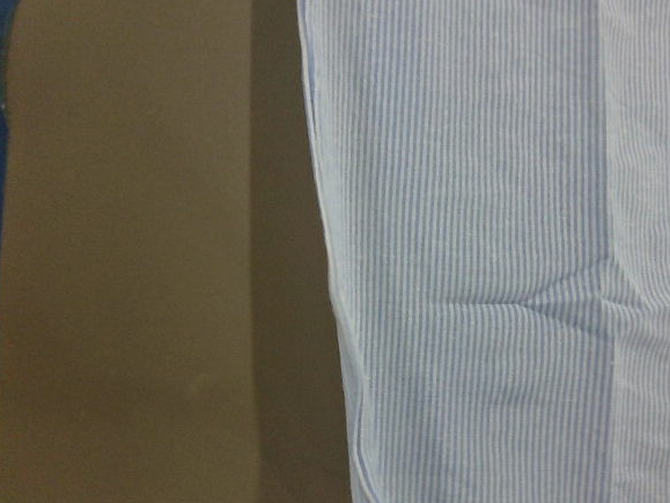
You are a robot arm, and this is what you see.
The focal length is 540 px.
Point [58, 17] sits 0.179 meters from the camera.
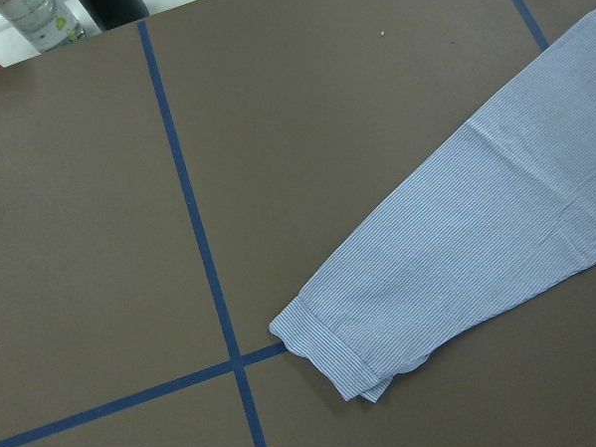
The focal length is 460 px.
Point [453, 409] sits 0.406 meters from the camera.
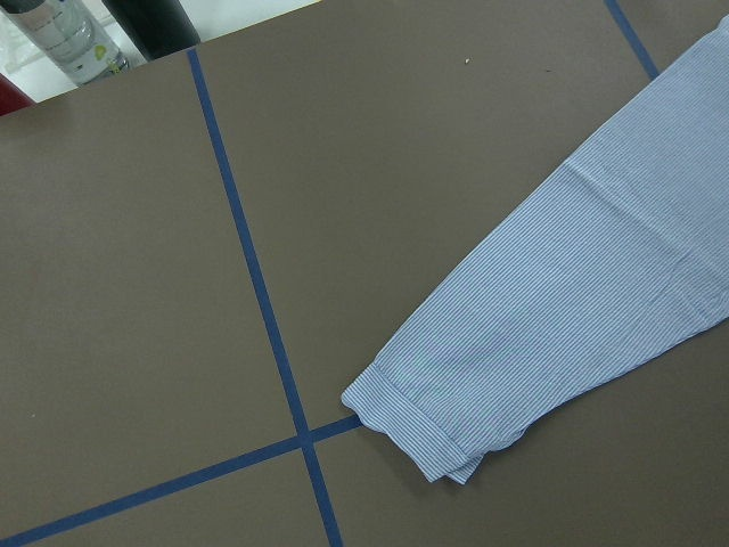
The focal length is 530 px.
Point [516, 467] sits 0.412 meters from the camera.
